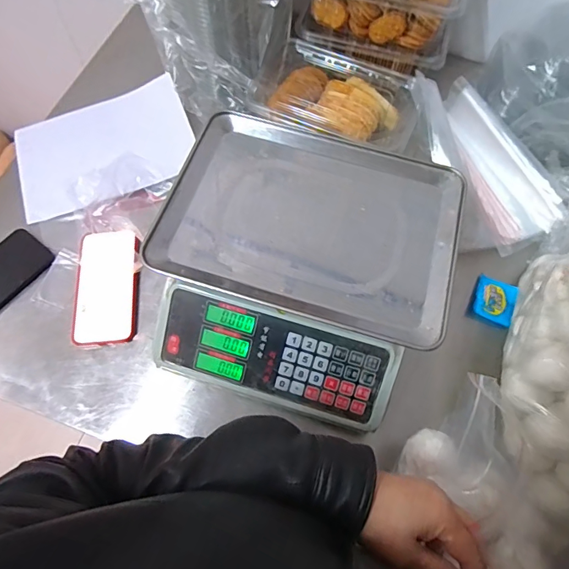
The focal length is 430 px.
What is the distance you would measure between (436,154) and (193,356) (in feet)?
1.391

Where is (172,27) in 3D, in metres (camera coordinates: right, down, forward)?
(-0.160, -0.367, 0.600)

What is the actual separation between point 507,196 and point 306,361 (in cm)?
40.4

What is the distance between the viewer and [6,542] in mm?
174

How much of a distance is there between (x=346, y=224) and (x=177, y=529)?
0.356 m

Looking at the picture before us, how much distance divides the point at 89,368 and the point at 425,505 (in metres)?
0.417

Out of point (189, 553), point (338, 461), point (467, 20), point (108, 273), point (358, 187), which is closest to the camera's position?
point (189, 553)

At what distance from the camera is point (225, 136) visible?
527 mm

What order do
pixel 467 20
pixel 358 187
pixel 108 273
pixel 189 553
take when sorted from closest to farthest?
1. pixel 189 553
2. pixel 358 187
3. pixel 108 273
4. pixel 467 20

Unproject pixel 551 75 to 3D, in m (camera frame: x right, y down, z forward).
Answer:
(0.372, -0.291, 0.584)

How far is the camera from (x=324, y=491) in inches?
11.38

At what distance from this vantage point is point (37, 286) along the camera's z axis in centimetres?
57.7

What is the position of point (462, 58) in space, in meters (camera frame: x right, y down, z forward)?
(0.327, -0.417, 0.771)

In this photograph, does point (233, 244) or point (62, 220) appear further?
point (62, 220)

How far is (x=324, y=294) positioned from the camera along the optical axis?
45.8cm

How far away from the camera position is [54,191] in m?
0.645

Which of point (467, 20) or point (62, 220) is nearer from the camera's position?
point (62, 220)

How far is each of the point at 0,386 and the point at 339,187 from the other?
18.96 inches

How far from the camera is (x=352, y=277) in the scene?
464 millimetres

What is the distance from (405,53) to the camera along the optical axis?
660 mm

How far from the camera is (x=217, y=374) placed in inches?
19.67

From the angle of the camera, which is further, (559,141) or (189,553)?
(559,141)

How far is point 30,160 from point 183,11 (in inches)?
12.80
